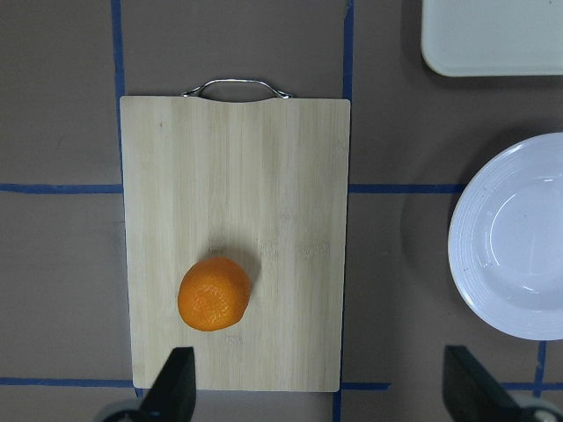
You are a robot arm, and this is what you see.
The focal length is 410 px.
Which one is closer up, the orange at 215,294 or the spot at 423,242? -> orange at 215,294
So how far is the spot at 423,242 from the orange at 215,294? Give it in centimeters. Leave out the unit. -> 23.6
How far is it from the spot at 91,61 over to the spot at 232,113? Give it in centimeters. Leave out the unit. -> 15.9
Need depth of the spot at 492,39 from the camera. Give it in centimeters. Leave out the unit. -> 41.8
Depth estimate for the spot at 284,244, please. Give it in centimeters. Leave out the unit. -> 45.1
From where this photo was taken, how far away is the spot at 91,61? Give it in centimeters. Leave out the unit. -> 42.7
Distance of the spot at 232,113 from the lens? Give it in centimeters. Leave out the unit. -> 42.7
